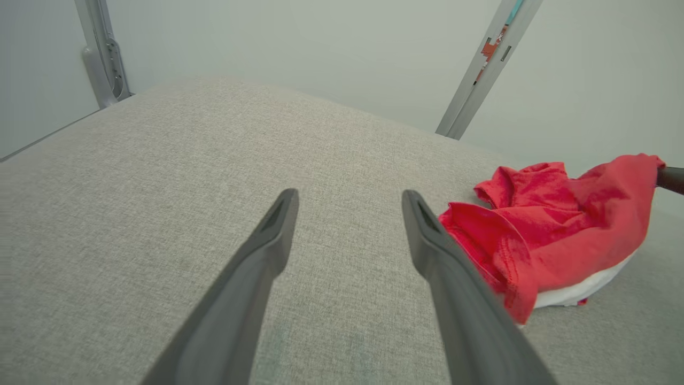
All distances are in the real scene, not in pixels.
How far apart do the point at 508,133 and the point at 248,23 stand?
0.74 metres

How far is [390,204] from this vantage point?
0.25 metres

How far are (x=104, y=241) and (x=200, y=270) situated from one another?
68 mm

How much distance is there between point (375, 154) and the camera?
312 mm

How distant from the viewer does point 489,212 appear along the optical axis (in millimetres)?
195

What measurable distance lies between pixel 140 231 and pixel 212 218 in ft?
0.15

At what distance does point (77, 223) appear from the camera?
0.17 metres

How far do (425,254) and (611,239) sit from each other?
195 mm

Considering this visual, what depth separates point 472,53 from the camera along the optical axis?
0.60m

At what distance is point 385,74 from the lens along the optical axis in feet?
2.18

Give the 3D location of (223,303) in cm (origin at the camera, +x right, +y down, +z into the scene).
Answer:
(-2.8, 2.9, 6.2)

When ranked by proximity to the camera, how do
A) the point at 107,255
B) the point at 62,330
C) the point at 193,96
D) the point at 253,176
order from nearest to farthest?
the point at 62,330 < the point at 107,255 < the point at 253,176 < the point at 193,96

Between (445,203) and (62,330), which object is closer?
(62,330)

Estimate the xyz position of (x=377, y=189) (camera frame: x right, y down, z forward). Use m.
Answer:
(0.037, 0.005, 0.263)

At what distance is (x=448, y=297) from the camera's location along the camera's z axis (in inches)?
2.55

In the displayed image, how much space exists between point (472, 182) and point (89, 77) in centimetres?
93.2

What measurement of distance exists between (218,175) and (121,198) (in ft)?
0.24

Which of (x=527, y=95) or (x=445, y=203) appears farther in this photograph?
(x=527, y=95)

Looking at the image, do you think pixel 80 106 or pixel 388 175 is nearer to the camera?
pixel 388 175

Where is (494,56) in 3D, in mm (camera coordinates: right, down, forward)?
(361, -299, 602)

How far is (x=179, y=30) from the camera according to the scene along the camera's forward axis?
684 millimetres

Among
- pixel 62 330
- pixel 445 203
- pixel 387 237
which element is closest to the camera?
pixel 62 330

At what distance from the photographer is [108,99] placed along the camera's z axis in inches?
28.50
